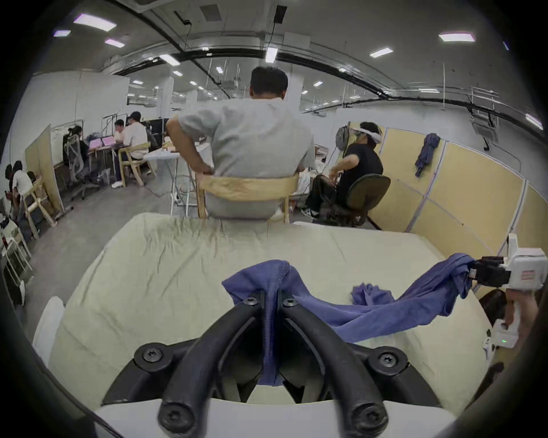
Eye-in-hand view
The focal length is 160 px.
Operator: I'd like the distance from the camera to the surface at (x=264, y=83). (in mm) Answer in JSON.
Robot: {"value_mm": 584}
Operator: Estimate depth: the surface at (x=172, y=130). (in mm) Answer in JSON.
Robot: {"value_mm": 490}
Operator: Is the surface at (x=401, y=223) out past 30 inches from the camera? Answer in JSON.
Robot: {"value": true}
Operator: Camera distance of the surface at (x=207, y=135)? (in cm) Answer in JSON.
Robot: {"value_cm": 57.1}
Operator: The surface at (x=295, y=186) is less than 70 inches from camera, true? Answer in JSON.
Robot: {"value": true}
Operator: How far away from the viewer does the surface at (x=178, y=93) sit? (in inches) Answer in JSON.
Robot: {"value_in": 190.8}
